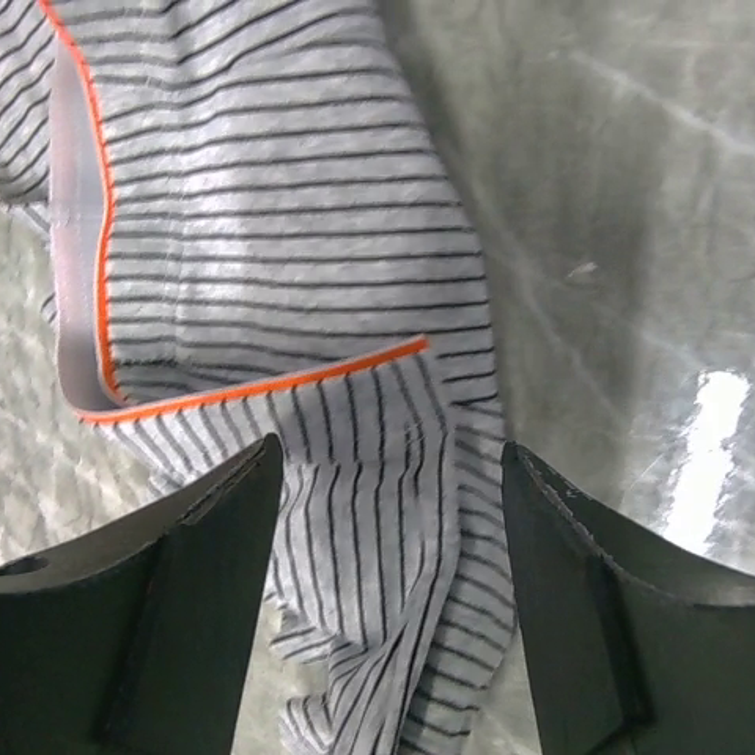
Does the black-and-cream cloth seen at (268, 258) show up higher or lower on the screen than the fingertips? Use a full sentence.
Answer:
In the camera image, the black-and-cream cloth seen at (268, 258) appears higher than the fingertips.
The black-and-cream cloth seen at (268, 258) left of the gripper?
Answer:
Yes.
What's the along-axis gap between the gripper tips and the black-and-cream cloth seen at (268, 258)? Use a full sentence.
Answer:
The remaining forward travel before the fingers are even with the black-and-cream cloth seen at (268, 258) is 2.1 inches.
